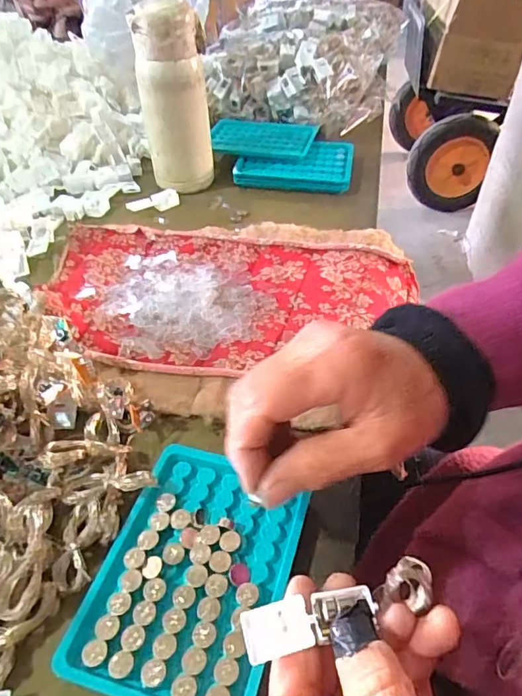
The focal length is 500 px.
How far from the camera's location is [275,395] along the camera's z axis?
0.734 feet

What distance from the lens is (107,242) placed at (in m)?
0.49

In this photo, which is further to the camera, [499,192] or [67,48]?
[499,192]

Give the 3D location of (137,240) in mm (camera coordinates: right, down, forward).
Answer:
(-118, -102, 486)

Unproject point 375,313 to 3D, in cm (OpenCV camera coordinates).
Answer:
(9.5, -2.9, 41.2)

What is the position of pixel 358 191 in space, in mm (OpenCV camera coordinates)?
(110, -175, 565)

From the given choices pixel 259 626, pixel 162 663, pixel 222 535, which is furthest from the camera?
pixel 222 535

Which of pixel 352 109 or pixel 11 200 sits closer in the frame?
pixel 11 200

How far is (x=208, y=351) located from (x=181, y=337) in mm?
27

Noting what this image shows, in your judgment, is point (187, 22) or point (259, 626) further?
point (187, 22)

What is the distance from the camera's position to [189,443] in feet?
1.10

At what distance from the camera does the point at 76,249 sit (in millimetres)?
480

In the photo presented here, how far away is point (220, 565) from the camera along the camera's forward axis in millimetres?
261

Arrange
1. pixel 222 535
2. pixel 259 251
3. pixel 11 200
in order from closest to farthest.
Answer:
pixel 222 535
pixel 259 251
pixel 11 200

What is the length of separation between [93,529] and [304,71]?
1.884 ft

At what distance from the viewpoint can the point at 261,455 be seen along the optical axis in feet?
0.77

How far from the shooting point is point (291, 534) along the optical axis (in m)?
0.28

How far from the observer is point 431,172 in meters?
1.73

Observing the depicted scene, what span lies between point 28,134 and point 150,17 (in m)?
0.21

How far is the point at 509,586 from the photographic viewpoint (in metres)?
0.32

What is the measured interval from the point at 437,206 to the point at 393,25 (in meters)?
1.11

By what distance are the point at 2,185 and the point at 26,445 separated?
348 millimetres

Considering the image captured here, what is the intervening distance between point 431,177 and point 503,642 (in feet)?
5.57
